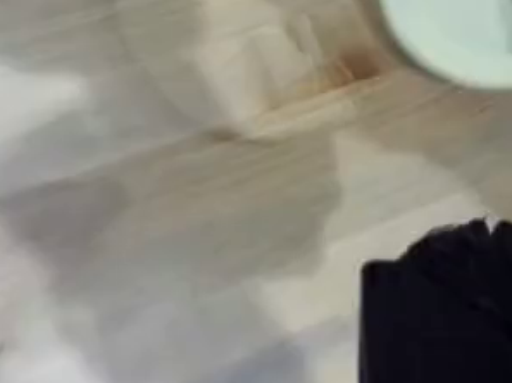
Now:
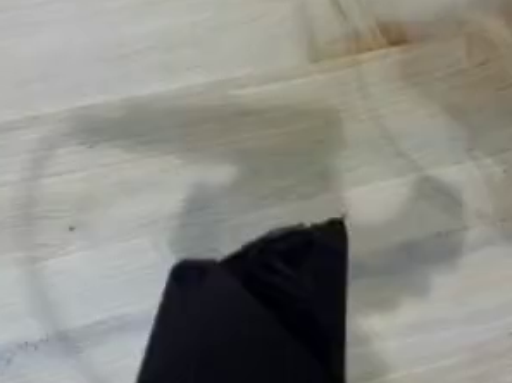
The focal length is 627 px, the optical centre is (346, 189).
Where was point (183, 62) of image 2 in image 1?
[113, 130]
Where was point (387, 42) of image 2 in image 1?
[352, 76]
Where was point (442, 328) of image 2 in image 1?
hidden
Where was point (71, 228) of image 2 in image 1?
out of view
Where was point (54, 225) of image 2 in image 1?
out of view
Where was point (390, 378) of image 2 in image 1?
out of view
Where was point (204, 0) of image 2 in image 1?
[130, 48]
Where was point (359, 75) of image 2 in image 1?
[326, 118]
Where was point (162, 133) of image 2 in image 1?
[98, 221]
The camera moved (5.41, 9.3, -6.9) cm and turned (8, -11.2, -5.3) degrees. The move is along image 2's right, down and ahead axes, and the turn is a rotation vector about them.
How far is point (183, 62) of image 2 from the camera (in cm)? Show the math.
Match in image 1: (113, 130)
Lens distortion: small
Corrected for the turn = (113, 130) rotated by (-8, 11.2, 5.3) degrees = (247, 204)
Shift in y = 204 - 62 = 142 px
Pixels from centre = 204 - 189 = 15 px
Depth = (focal length × move down - pixels from centre × move ahead) / shift = (627 × 9.3 - 15 × (-6.9)) / 142 = (5831.1 - (-103.5)) / 142 = 5934.6 / 142 = 41.8 cm
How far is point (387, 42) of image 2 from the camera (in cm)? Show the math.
Match in image 1: (352, 76)
Lens distortion: small
Corrected for the turn = (352, 76) rotated by (-8, 11.2, 5.3) degrees = (482, 170)
Shift in y = 170 - 42 = 128 px
Pixels from centre = 170 - 189 = -19 px
Depth = (focal length × move down - pixels from centre × move ahead) / shift = (627 × 9.3 - (-19) × (-6.9)) / 128 = (5831.1 - 131.1) / 128 = 5700 / 128 = 44.5 cm
